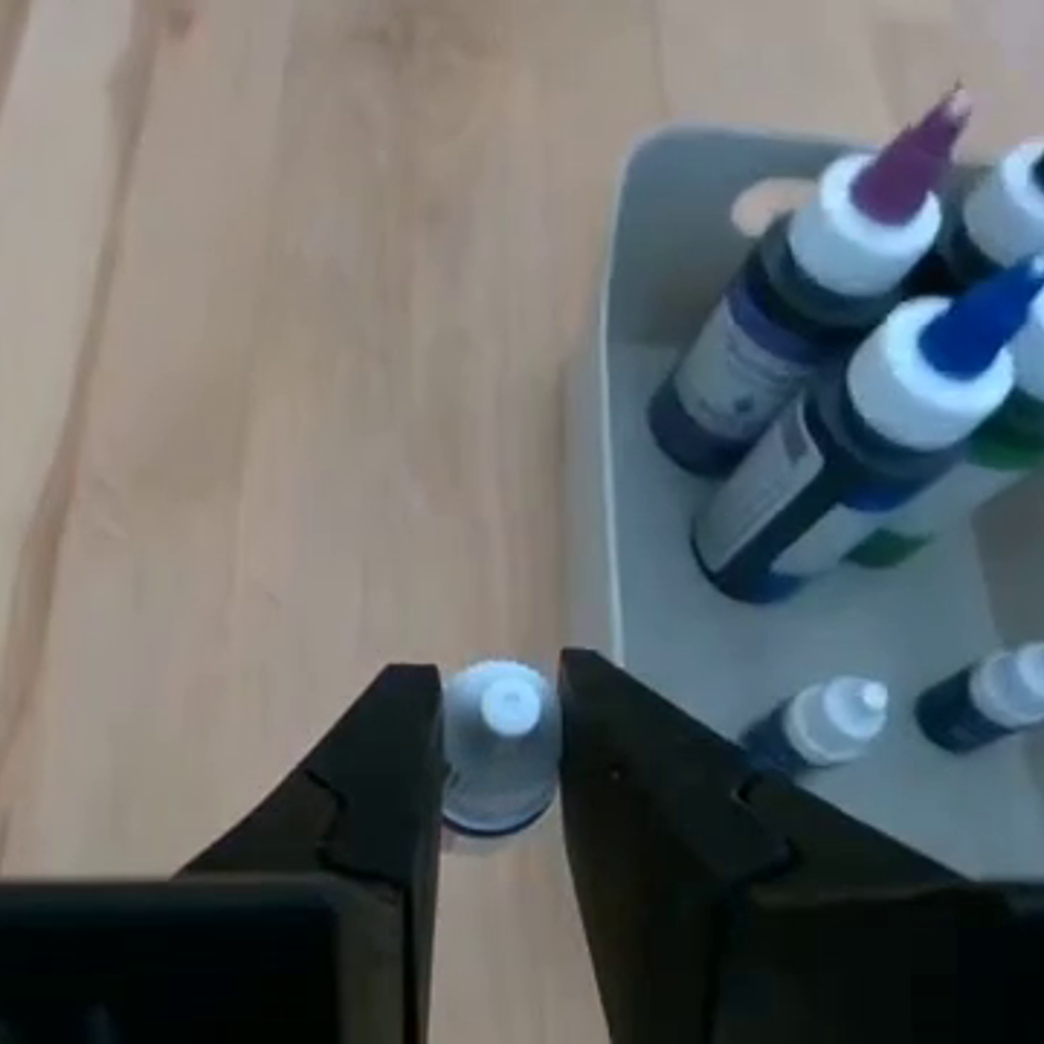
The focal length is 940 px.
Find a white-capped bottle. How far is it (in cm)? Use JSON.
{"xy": [500, 694], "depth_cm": 10.0}
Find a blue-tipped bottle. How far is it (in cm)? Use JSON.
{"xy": [859, 445], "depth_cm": 19.4}
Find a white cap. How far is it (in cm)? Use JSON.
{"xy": [926, 407], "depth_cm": 18.0}
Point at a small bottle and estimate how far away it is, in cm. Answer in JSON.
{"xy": [1010, 691], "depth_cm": 22.0}
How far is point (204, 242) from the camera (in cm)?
30.1
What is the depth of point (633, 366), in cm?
28.8
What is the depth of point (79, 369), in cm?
27.5
